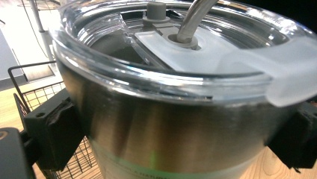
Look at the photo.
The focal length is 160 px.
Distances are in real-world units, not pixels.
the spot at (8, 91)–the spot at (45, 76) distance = 1.52 m
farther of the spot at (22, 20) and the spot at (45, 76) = The spot at (22, 20)
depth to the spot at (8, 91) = 0.38 m
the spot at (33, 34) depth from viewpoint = 2.34 m
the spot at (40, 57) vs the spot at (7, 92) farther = The spot at (40, 57)
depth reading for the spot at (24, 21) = 2.58 m
